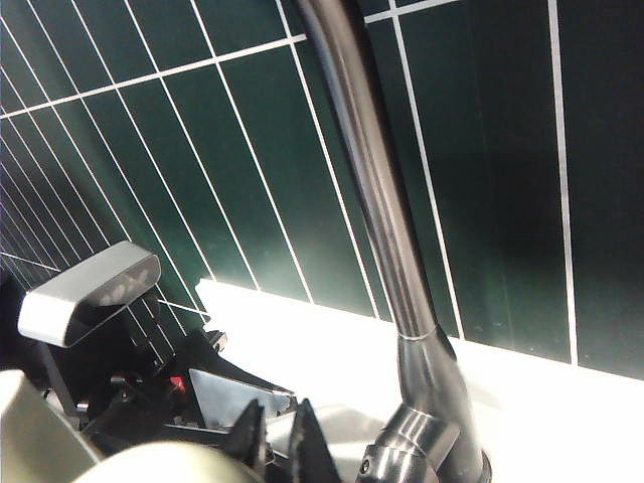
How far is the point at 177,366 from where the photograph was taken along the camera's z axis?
0.931 ft

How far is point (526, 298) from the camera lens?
0.979 feet

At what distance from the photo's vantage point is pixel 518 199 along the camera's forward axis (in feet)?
0.869

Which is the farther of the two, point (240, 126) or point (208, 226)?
point (208, 226)

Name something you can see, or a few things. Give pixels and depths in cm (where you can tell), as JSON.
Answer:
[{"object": "mug", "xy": [152, 466]}, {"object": "faucet", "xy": [374, 192], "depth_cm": 21.3}]

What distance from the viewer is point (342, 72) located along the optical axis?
0.186 m

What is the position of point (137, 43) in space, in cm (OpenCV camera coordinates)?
(-15.9, -16.4, 38.4)

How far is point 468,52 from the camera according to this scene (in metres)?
0.234

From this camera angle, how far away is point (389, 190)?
0.698ft

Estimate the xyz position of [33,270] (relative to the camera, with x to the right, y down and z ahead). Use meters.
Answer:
(-0.608, 0.062, 0.951)

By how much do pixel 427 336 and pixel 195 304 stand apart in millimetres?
412

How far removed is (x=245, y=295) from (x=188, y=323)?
182 mm

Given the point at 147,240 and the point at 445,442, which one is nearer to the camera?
the point at 445,442

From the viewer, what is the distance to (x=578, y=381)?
307mm

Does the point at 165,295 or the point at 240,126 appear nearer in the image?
the point at 240,126

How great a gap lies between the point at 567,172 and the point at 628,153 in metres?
0.029

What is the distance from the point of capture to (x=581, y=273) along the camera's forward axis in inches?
10.56

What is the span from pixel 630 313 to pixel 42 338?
1.035ft
